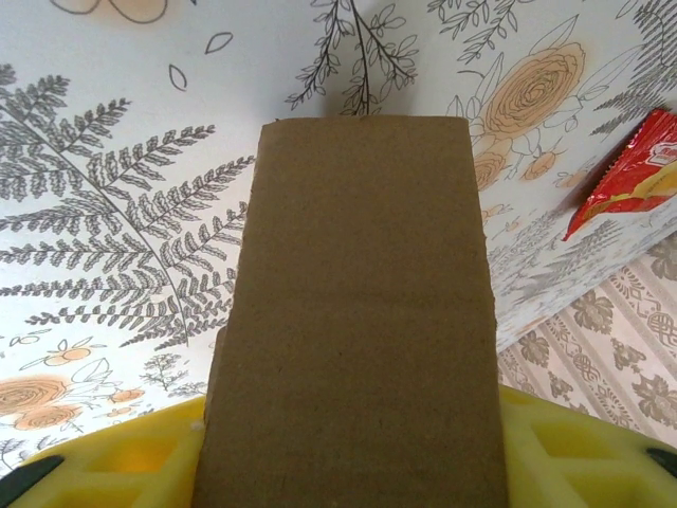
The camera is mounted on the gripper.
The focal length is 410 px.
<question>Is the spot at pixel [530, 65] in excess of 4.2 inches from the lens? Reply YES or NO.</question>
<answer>YES</answer>
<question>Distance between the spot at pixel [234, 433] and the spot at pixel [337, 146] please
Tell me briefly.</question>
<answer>About 2.4 inches apart.</answer>
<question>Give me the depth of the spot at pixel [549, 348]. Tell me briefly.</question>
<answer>26.2 inches from the camera.</answer>
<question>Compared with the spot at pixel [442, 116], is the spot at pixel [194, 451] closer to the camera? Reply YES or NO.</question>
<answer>YES</answer>
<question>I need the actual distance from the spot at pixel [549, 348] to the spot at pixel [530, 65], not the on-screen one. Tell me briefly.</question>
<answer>Approximately 25.1 inches.</answer>
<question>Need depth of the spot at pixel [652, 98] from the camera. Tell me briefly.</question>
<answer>I'd say 7.2 inches.</answer>
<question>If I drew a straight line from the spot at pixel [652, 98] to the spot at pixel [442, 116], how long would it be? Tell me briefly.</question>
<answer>Straight line: 5.9 inches.</answer>
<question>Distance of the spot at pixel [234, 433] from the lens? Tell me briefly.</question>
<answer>Approximately 2.8 inches.</answer>
